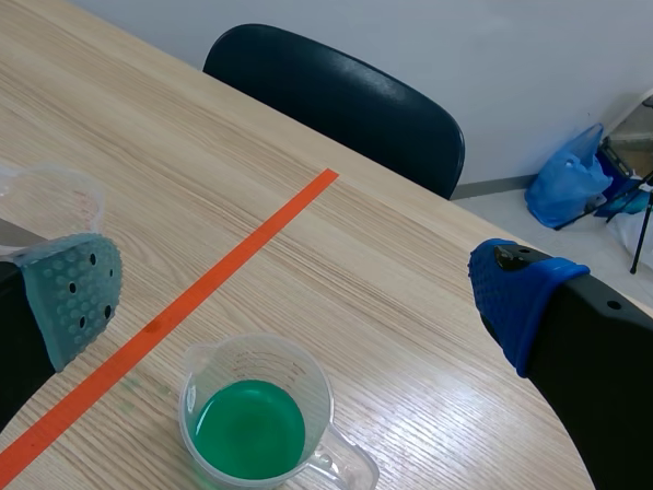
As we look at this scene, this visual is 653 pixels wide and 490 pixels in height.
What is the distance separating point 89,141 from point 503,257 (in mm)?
541

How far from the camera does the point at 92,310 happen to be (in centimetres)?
9.8

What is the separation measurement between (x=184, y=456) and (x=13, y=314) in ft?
0.901

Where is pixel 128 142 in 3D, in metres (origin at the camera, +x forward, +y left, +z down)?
(0.524, 0.242, -0.125)

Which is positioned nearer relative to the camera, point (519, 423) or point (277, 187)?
point (519, 423)

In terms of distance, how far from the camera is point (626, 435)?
6.8 centimetres

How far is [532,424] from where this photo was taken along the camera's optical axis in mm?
382

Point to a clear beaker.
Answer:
(257, 426)

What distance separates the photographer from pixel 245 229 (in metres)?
0.469

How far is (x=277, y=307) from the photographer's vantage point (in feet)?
1.348

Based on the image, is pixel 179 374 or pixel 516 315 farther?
pixel 179 374

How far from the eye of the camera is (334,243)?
0.482 metres

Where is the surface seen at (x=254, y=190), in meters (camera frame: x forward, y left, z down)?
(0.513, 0.086, -0.065)

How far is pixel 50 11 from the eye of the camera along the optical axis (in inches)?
27.29

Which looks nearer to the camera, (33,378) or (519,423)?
(33,378)

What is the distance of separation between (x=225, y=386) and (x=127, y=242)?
0.200 meters

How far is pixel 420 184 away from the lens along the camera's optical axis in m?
0.608

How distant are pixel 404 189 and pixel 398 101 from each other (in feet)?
0.453
